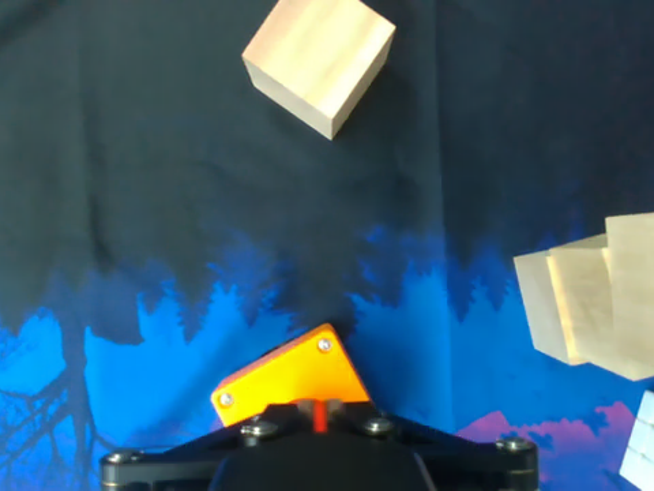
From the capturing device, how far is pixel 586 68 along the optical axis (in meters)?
0.388

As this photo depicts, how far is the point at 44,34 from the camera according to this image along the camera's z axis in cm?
38.4

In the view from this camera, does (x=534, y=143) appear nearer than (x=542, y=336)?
No

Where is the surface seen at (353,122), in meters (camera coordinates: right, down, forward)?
(0.017, -0.078, 0.386)

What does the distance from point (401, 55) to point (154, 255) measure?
0.199m

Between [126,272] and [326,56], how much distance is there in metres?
0.179

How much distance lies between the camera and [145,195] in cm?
38.4

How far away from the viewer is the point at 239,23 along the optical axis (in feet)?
1.266

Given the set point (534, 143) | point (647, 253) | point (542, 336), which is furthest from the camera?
point (534, 143)

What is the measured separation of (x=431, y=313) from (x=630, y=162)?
15.7 centimetres

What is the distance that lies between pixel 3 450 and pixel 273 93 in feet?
0.895

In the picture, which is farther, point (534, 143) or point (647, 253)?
point (534, 143)

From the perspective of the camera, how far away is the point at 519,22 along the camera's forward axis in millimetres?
388

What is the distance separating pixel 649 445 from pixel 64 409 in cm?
35.1

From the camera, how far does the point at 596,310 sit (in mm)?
288

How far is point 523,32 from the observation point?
1.273 feet

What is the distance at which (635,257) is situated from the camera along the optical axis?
0.243m

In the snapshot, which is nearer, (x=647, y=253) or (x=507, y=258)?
(x=647, y=253)

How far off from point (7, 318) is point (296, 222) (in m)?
0.187

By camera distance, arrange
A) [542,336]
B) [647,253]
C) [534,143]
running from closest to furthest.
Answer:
[647,253] < [542,336] < [534,143]

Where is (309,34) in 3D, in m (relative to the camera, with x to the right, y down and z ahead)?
(-0.009, -0.112, 0.328)

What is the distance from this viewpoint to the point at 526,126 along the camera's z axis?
387mm

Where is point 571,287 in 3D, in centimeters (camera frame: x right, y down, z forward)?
(12.3, 2.1, 30.9)
